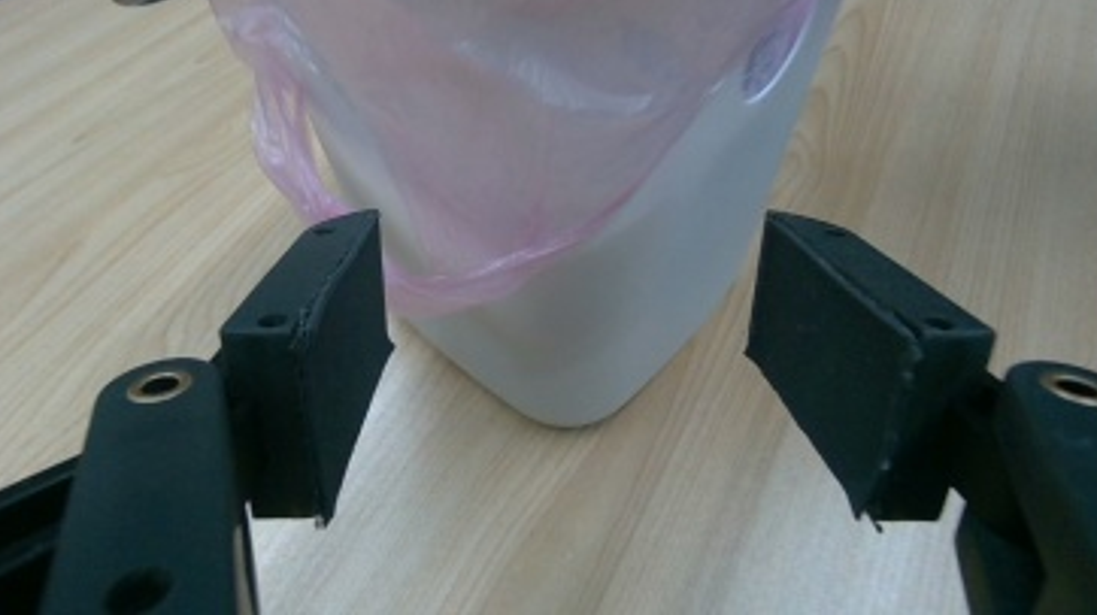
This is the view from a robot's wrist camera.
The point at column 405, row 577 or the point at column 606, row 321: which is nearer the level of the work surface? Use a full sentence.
The one that's lower is the point at column 405, row 577.
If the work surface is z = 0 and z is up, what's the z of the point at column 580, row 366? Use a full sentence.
Relative to the work surface, the height of the point at column 580, row 366 is 36 mm.
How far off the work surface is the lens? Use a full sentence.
The lens's height over the work surface is 190 mm.
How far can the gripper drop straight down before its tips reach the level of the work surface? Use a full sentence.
The tool tip's height over the work surface is 99 mm.
